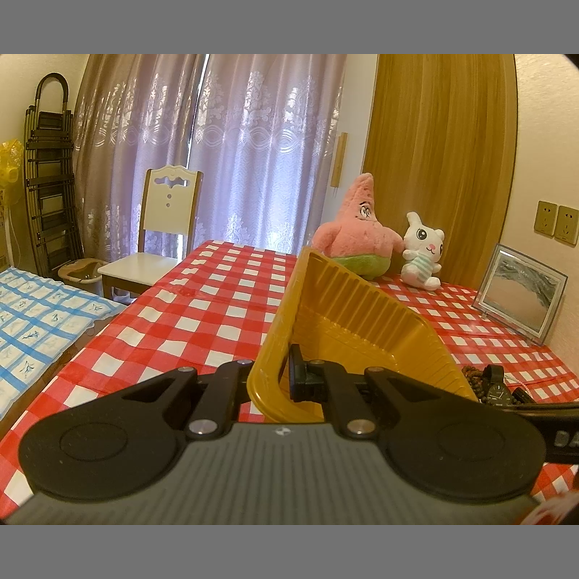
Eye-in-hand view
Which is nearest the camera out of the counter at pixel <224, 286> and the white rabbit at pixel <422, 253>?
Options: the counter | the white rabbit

the counter

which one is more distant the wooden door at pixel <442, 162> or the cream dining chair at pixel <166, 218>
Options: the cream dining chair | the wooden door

the cream dining chair

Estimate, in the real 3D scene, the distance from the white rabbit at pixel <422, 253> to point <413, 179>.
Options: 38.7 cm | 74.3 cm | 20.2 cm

20.2 cm

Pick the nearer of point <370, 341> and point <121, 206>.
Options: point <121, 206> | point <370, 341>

point <370, 341>

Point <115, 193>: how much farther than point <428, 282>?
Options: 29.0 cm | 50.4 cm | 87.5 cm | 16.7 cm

87.5 cm

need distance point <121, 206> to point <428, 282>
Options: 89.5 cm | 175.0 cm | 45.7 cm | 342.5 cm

175.0 cm

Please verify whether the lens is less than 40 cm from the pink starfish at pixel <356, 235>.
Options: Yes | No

No

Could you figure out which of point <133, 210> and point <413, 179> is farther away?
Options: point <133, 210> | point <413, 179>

point <133, 210>

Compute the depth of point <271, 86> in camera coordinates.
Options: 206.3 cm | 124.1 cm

124.1 cm

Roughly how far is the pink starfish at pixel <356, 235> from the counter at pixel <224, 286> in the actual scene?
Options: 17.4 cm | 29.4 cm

29.4 cm

